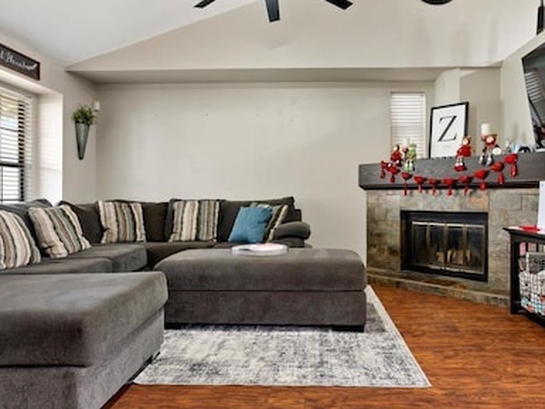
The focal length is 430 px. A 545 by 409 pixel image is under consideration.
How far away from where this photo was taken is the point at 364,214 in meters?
5.05

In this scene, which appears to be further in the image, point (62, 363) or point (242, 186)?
point (242, 186)

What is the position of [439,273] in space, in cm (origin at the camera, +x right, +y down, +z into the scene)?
(164, 67, 410)

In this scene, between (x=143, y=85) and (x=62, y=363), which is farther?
(x=143, y=85)

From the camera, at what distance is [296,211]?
15.2ft

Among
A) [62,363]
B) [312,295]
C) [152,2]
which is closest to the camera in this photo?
[62,363]

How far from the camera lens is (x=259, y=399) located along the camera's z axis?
199 cm

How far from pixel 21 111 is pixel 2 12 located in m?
1.25

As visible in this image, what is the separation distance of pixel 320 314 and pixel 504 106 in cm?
308

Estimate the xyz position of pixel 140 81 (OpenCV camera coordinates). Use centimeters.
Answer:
(-154, -146, 516)

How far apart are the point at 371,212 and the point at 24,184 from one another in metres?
3.69

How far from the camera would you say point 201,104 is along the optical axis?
17.0 feet

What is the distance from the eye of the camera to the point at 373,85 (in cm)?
496

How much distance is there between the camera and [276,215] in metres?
4.38

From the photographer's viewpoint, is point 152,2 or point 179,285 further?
point 152,2

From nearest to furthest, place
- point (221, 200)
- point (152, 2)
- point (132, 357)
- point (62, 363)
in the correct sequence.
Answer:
point (62, 363) → point (132, 357) → point (152, 2) → point (221, 200)

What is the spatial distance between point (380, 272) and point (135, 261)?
2.44 meters

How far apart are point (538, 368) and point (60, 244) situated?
3386 mm

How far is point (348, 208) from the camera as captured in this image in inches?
200

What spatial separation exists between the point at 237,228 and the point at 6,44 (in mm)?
2619

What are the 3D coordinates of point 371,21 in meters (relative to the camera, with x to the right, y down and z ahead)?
(1.06, -1.93, 4.42)

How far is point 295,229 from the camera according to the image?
3.99 metres

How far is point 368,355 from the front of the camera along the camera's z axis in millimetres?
2449
